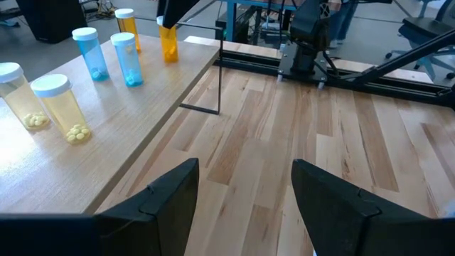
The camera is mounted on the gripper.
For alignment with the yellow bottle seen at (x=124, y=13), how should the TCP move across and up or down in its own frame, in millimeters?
Left 165 mm, up 101 mm.

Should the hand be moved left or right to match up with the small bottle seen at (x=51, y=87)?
Left.

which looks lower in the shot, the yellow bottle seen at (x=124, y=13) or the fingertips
The fingertips.

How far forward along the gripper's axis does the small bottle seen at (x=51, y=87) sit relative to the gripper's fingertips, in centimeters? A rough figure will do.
9 cm.

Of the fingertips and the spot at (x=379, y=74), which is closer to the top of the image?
The spot at (x=379, y=74).

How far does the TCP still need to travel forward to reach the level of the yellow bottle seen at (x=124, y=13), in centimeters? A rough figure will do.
28 cm.

